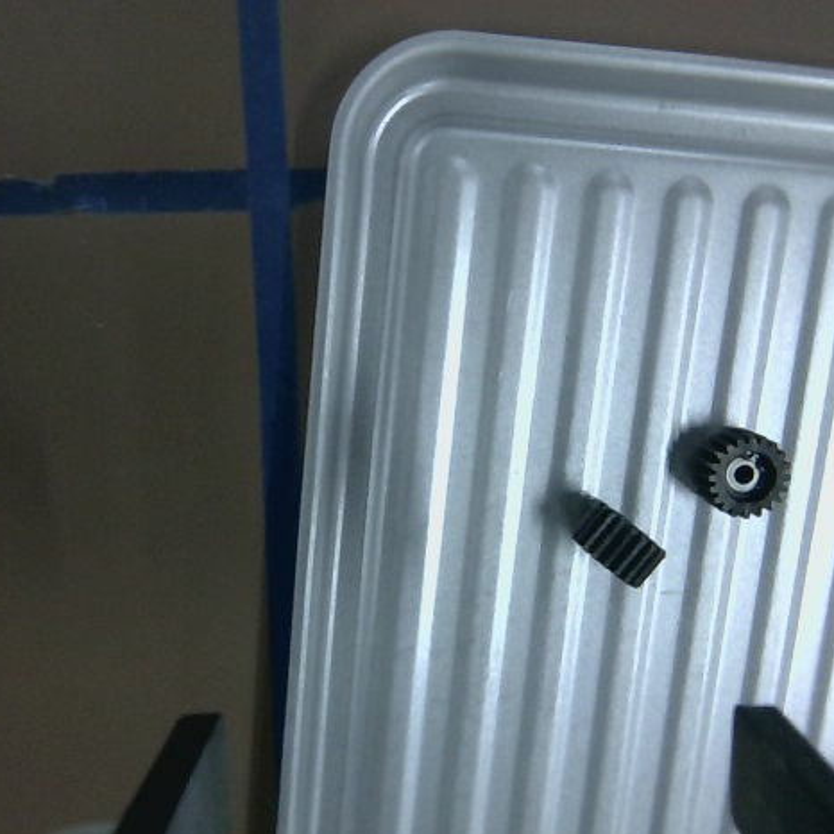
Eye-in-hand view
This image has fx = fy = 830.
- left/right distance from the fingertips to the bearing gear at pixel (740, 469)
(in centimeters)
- Right: 7.3 cm
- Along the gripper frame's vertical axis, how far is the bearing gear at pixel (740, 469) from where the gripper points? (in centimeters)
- Up: 4.1 cm
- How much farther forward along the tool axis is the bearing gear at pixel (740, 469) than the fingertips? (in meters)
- 0.060 m
